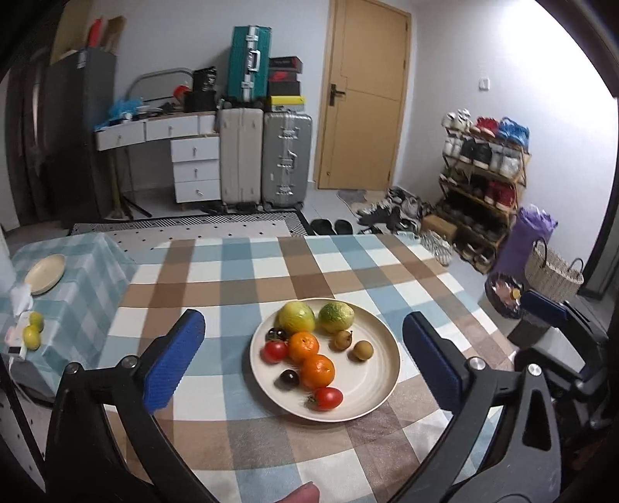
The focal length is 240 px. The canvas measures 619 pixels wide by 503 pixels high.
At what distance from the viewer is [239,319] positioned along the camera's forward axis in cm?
35.0

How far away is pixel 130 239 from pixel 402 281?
1.626 meters

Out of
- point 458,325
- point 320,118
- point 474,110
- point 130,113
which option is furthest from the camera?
point 320,118

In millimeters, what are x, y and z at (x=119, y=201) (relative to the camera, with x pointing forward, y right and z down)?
(1575, -1577, -354)

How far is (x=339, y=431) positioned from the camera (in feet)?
0.685

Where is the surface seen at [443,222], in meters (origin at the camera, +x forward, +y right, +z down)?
(1.535, 1.029, -0.147)

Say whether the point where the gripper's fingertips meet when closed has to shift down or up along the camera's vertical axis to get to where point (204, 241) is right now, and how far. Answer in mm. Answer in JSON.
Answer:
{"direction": "up", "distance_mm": 38}

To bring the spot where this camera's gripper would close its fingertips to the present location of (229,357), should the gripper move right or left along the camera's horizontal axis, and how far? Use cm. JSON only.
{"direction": "left", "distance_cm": 10.0}

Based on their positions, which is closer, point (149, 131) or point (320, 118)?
point (149, 131)

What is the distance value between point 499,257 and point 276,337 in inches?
62.35

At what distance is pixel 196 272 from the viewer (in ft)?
1.426

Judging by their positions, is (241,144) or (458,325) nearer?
(458,325)

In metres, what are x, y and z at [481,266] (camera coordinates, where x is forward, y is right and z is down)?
(1.298, 1.226, 0.163)

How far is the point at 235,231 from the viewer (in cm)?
151.8

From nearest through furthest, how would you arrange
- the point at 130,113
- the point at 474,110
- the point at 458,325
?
the point at 458,325, the point at 130,113, the point at 474,110

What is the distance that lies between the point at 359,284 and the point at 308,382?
246 mm

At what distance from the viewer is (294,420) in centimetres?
22.0

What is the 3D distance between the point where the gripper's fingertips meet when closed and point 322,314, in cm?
21.4

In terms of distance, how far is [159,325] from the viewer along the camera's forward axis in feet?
1.014

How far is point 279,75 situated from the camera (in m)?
1.470

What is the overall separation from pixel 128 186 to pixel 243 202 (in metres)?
1.181

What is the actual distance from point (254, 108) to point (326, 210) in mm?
1003

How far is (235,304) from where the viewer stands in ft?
1.233

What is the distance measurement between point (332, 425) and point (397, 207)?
5.992 feet

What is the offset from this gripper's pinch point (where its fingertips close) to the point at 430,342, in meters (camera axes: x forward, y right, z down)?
(-0.047, 0.054, 0.007)

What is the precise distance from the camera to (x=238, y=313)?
0.361 metres

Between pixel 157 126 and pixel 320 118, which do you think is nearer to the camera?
pixel 157 126
